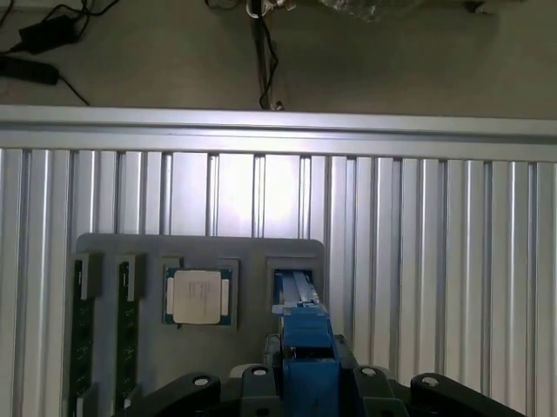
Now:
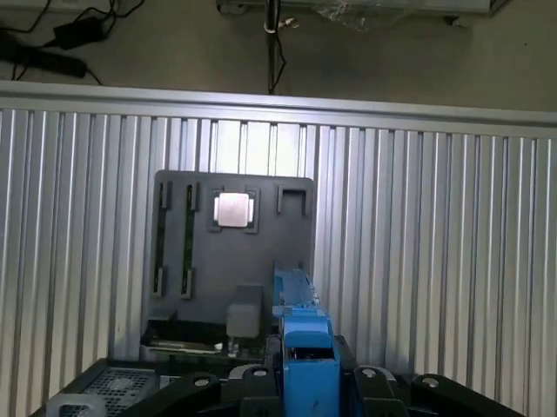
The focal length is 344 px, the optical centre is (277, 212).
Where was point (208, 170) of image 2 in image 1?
[160, 231]
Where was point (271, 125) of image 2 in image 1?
[256, 156]
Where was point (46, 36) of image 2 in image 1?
[12, 40]
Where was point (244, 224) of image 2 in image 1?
[216, 320]
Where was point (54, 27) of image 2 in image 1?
[20, 28]
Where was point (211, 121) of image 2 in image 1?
[164, 153]
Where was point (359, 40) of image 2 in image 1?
[368, 33]
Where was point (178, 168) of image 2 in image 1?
[115, 227]
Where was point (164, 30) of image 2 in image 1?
[145, 29]
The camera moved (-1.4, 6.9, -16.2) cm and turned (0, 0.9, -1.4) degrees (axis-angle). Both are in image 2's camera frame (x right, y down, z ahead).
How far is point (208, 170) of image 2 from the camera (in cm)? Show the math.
In image 1: (160, 231)
Lens distortion: small
With the camera's turn undone = (160, 231) rotated by (0, -0.9, 1.4) degrees = (154, 228)
Parallax in y = 228 - 170 = 58 px
Pixels from centre = 228 - 212 = 16 px
Depth = (focal length × move down - pixels from centre × move ahead) / parallax = (344 × 6.9 - 16 × (-16.2)) / 58 = (2373.6 - (-259.2)) / 58 = 2632.8 / 58 = 45.4 cm
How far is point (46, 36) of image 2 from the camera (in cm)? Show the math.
In image 1: (12, 40)
Lens distortion: small
With the camera's turn undone = (12, 40) rotated by (0, -0.9, 1.4) degrees = (8, 31)
Parallax in x = 8 - 46 = -38 px
Pixels from centre = 8 - 277 = -269 px
Depth = (focal length × move right - pixels from centre × move ahead) / parallax = (344 × (-1.4) - (-269) × (-16.2)) / (-38) = (-481.6 - 4357.8) / (-38) = -4839.4 / (-38) = 127.4 cm
